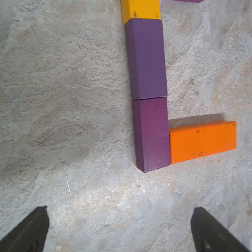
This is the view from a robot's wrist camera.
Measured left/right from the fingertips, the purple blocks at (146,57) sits 0.8 in to the right.
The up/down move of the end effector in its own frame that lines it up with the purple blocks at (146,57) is 2.4 in up.
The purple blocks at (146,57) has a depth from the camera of 5.5 in.
